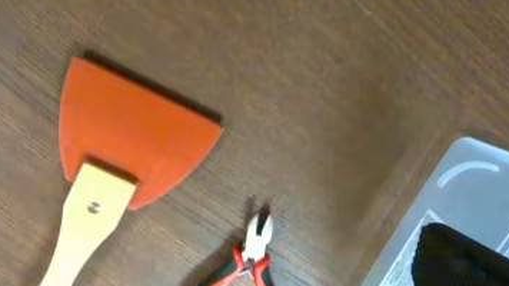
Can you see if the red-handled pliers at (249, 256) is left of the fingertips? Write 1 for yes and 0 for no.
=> 0
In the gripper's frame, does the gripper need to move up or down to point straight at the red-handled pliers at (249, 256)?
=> Down
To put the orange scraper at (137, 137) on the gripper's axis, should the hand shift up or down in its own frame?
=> Down
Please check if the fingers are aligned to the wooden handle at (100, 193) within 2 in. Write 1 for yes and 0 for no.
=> 0
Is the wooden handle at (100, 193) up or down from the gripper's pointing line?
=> Down
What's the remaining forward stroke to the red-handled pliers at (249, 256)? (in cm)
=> Roughly 14.5 cm
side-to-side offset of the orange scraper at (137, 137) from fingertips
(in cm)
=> Left by 3.6 cm
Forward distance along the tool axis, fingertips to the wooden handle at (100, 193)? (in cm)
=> Roughly 14.8 cm
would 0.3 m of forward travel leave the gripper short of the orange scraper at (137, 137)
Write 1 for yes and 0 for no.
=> 0
